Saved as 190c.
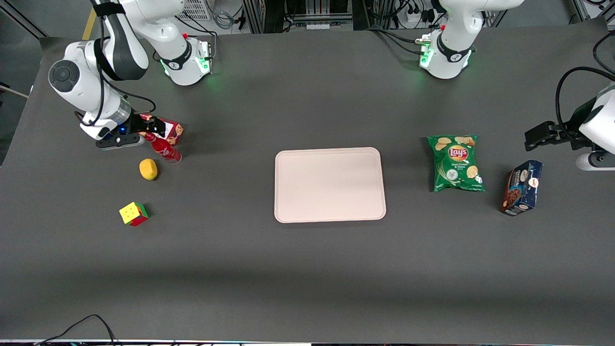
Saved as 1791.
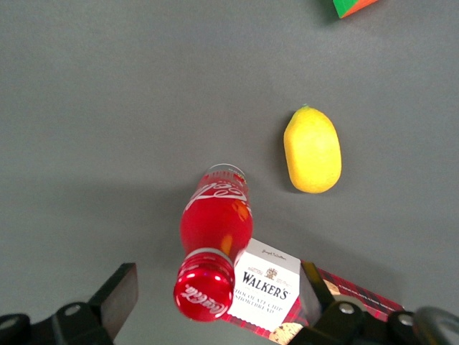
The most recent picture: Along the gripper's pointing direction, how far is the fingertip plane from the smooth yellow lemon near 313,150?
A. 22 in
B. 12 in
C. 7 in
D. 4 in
D. 4 in
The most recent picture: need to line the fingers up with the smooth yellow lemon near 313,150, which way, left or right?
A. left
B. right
B. right
